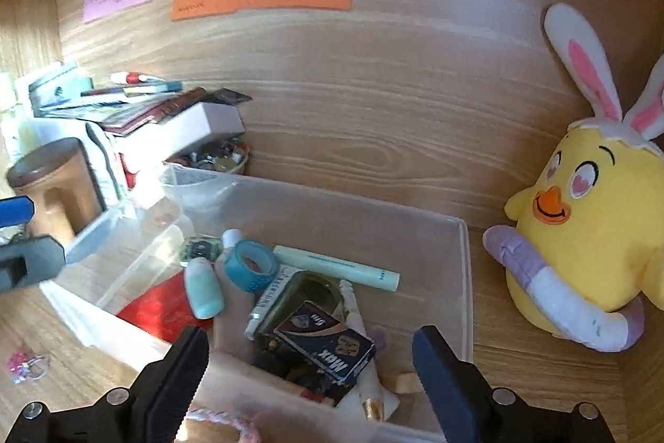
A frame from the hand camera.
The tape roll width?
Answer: 3.8 centimetres
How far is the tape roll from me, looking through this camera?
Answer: 24.4 centimetres
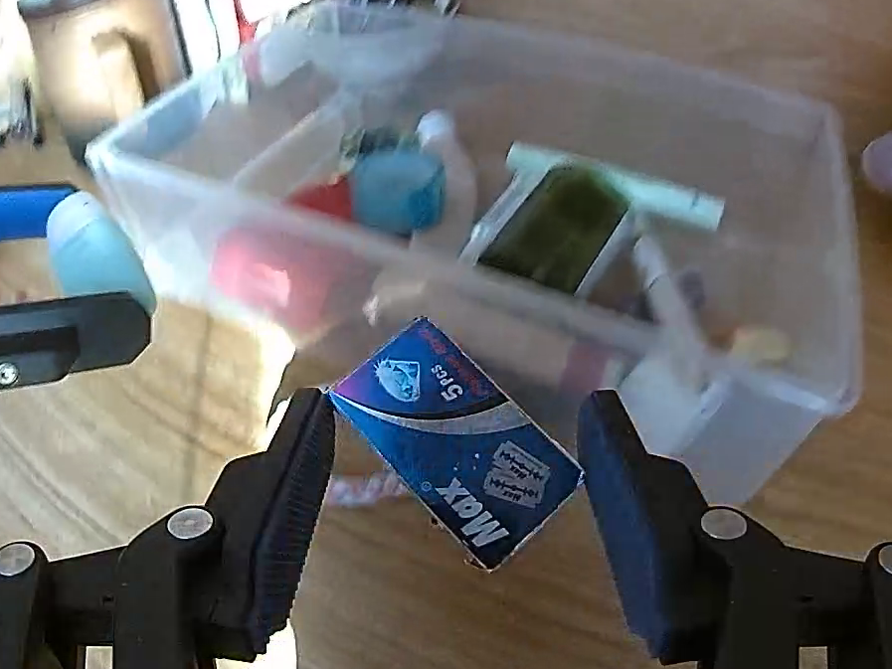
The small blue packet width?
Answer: 2.6 centimetres
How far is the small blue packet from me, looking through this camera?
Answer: 11.2 centimetres
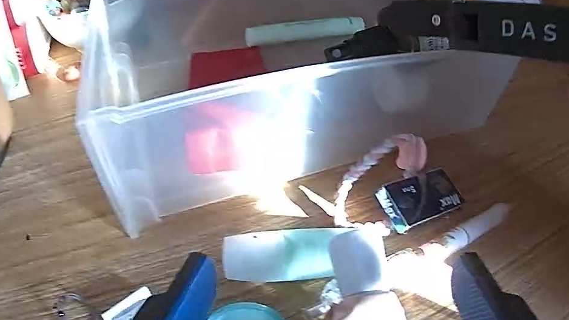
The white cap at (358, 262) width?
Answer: 2.0 centimetres
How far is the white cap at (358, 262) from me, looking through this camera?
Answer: 13.0 centimetres
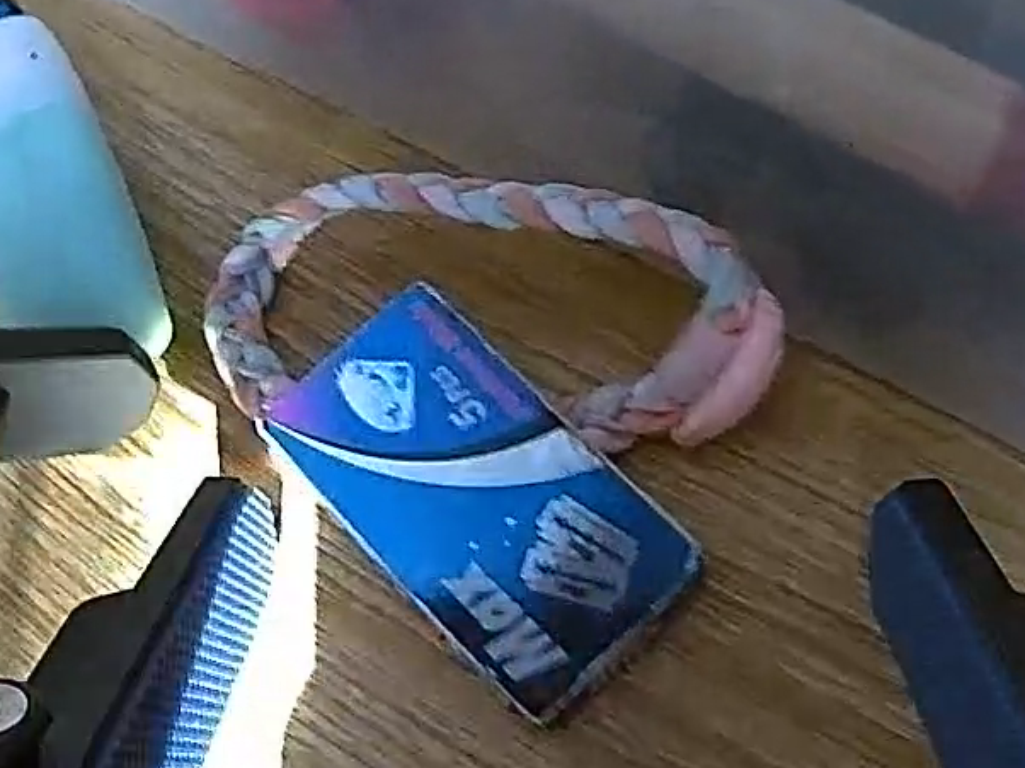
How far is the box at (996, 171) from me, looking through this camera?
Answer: 9.3 centimetres
